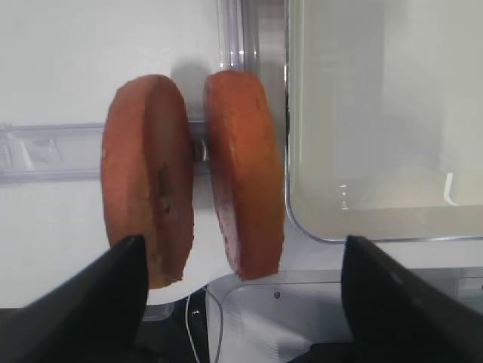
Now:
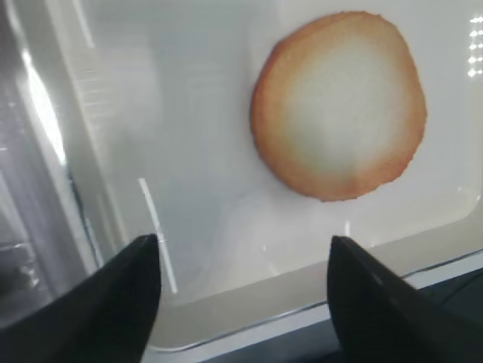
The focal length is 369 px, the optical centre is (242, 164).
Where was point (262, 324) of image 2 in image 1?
[408, 240]
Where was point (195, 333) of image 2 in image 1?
[345, 230]
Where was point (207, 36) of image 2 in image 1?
out of view
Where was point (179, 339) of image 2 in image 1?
[331, 231]
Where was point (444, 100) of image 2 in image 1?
out of view
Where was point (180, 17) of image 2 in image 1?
out of view
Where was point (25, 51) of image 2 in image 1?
out of view
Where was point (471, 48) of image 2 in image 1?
out of view
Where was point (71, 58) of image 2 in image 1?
out of view
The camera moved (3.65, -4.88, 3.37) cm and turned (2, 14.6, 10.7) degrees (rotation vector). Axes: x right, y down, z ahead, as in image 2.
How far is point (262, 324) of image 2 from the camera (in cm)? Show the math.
Match in image 1: (408, 240)
Lens distortion: small
With the camera's turn undone = (408, 240) rotated by (-2, -14.6, -10.7) degrees = (317, 225)
Parallax in y = 225 − 324 = -99 px
Pixels from centre = 225 − 164 = 61 px
Depth = (focal length × move down − pixels from centre × move ahead) / parallax = (369 × (-4.88) − 61 × 3.37) / (-99) = (-1800.72 − 205.57) / (-99) = -2006.29 / (-99) = 20.3 cm
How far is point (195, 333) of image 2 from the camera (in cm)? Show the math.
Match in image 1: (345, 230)
Lens distortion: small
With the camera's turn undone = (345, 230) rotated by (-2, -14.6, -10.7) degrees = (260, 229)
Parallax in y = 229 − 333 = -104 px
Pixels from centre = 229 − 164 = 65 px
Depth = (focal length × move down − pixels from centre × move ahead) / parallax = (369 × (-4.88) − 65 × 3.37) / (-104) = (-1800.72 − 219.05) / (-104) = -2019.77 / (-104) = 19.4 cm
